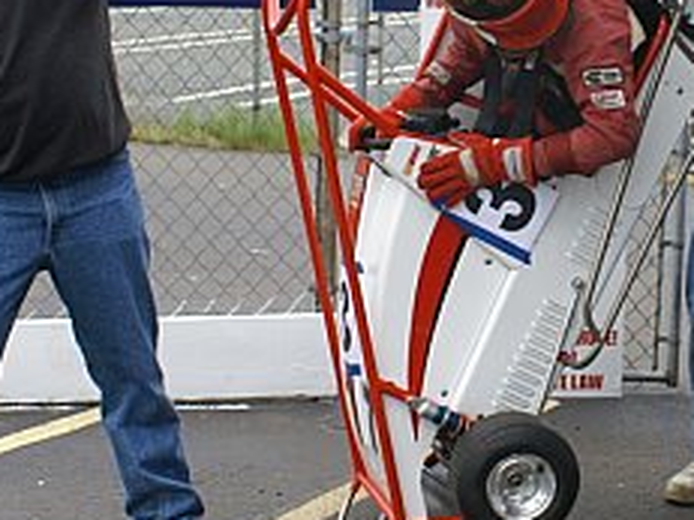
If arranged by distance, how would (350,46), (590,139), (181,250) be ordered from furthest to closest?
(181,250), (350,46), (590,139)

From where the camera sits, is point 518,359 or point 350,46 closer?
point 518,359

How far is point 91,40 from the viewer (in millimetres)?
4146

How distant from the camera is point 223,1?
18.6 ft

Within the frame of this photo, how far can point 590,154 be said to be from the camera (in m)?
3.96

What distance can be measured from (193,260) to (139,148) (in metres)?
2.68

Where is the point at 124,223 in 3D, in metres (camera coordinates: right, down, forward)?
(-0.49, -0.08, 4.27)

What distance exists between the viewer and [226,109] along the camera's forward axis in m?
11.1

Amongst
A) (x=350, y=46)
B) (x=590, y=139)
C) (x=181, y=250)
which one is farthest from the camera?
(x=181, y=250)

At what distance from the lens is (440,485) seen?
4.29 m

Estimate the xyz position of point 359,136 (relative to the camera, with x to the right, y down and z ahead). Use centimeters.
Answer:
(3, -27, 408)

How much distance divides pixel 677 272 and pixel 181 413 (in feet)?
5.17

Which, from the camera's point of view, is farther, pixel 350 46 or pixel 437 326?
pixel 350 46

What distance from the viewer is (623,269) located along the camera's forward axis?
4.28m

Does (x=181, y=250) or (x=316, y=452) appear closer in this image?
(x=316, y=452)

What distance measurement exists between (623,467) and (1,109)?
2.17 metres

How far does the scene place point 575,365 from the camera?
4.30 m

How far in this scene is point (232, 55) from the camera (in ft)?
51.1

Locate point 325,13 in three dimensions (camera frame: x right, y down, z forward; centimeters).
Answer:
(-6, -68, 519)

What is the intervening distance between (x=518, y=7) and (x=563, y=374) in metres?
1.00

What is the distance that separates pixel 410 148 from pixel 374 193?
0.57ft

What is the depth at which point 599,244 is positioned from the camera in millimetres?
4173

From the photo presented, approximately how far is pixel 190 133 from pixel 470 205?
6.68 m
